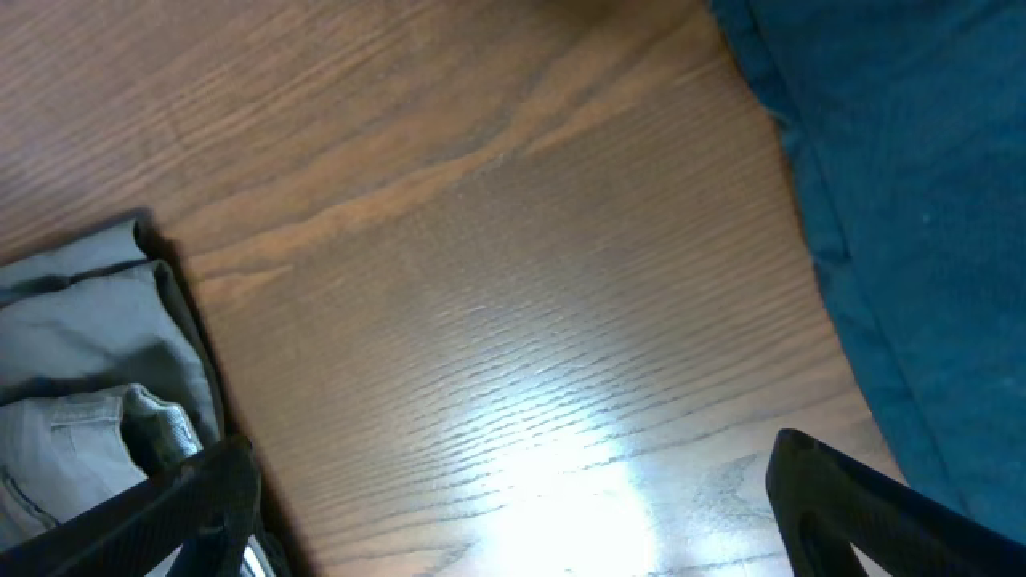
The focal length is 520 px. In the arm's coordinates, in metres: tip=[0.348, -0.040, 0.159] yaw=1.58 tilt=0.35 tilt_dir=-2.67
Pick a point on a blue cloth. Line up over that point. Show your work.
Blue cloth: pixel (885, 77)
Spot straight below the gripper: (564, 316)
Offset right in the picture ~ 0.132 m
Offset up in the picture ~ 0.107 m
Picture right, in the arm's axes = (cos(yaw), sin(yaw)) = (cos(1.58), sin(1.58)) = (-0.009, 1.000)
Picture up, in the arm's axes = (-sin(yaw), cos(yaw)) = (-1.000, -0.009)
Move = offset right * picture right + offset up * picture up = 0.132 * (-0.009, 1.000) + 0.107 * (-1.000, -0.009) = (-0.108, 0.131) m
New position = tip + move = (0.348, -0.040) + (-0.108, 0.131) = (0.240, 0.091) m
Length of the move = sqrt((-0.108)**2 + 0.131**2) = 0.170 m
Lined up before moving (within 0.02 m)? 0.170 >= 0.02, so no
